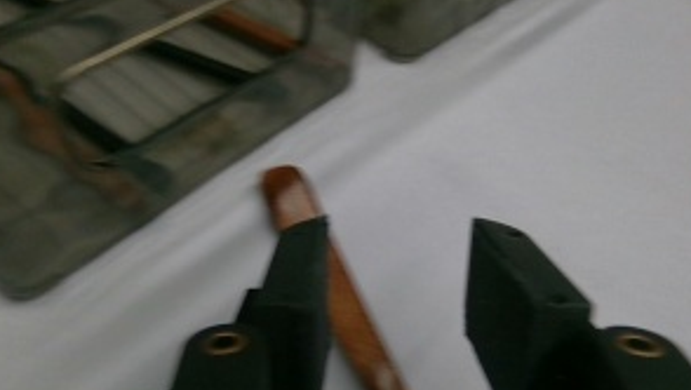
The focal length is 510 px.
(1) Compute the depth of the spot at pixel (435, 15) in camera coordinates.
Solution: 22.3 cm
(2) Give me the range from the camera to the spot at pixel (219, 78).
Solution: 21.4 cm
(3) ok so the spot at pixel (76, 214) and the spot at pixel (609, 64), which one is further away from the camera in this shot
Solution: the spot at pixel (609, 64)
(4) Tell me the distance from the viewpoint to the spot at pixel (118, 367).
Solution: 13.9 cm
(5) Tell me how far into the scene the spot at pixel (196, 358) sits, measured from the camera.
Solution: 6.6 cm
